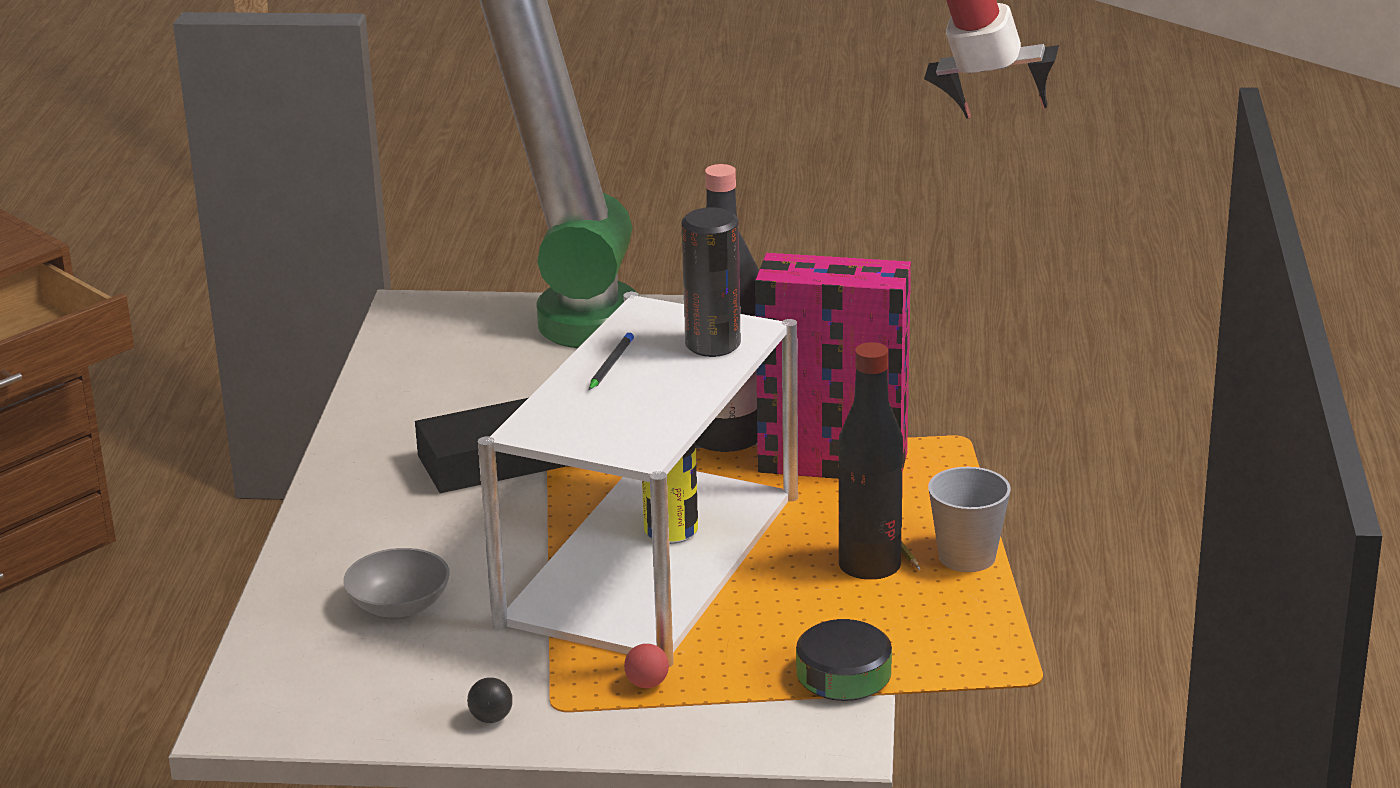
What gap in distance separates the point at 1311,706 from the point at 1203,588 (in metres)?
0.85

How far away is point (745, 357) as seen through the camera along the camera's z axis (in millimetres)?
2374

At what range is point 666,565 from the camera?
87.62 inches

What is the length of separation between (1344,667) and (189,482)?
8.898 ft

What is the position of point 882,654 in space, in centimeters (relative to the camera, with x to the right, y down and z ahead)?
(16.1, 23.0, 222.6)

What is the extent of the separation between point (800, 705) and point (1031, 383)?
243.0 cm

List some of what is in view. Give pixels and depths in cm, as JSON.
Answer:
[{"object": "cup", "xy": [968, 516], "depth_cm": 236.1}, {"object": "box", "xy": [825, 349], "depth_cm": 249.1}]

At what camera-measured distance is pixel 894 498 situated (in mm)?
2362

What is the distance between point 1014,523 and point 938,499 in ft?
5.97

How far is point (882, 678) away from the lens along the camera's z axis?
7.310 ft

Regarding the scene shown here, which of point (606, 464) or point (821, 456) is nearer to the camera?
point (606, 464)

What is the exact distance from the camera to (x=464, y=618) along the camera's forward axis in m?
2.36

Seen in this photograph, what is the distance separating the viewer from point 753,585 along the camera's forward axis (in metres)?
2.39

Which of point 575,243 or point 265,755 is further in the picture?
point 575,243

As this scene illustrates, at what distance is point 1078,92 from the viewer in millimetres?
5790

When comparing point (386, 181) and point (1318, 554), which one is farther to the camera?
point (386, 181)

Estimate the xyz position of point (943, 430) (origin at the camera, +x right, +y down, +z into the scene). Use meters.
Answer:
(0.429, 0.064, 4.440)

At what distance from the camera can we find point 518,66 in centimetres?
269.7
